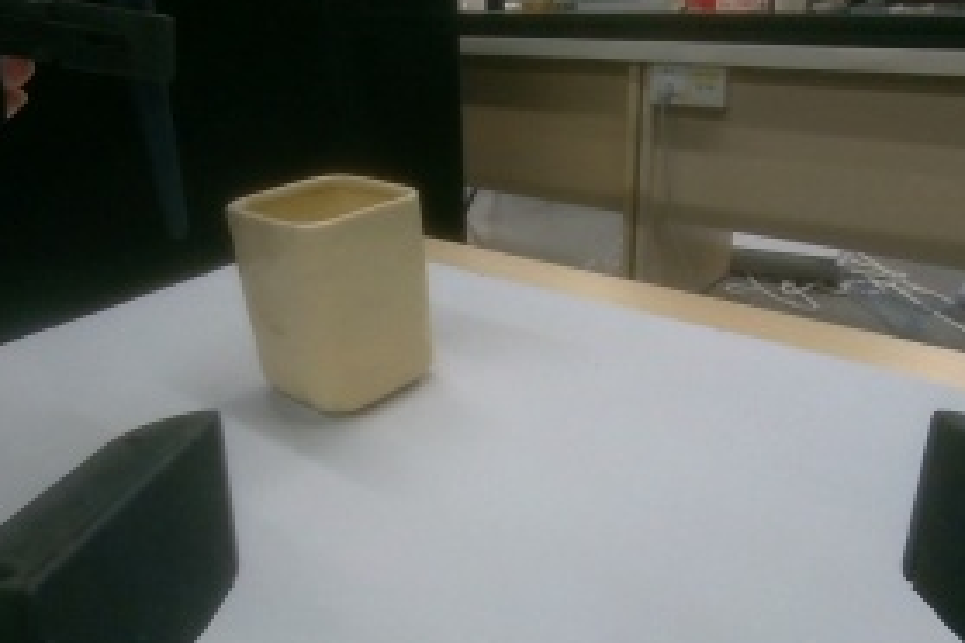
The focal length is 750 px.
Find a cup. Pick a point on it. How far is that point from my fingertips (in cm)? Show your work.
Where the fingertips would meet: pixel (555, 434), depth ≈ 11.2 cm
Cup: pixel (333, 292), depth ≈ 37.1 cm
Ahead = object depth - fingertip depth = 37.1 - 11.2 = 25.9 cm
Right of the fingertips ≈ -8.9 cm
Down from the fingertips ≈ -5.5 cm
Distance = sqrt(ahead^2 + right^2 + down^2) = sqrt(25.9^2 + (-8.9)^2 + (-5.5)^2) = 27.9 cm
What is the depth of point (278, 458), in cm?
38.0
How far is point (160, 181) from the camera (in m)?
0.326
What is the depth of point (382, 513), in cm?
33.8
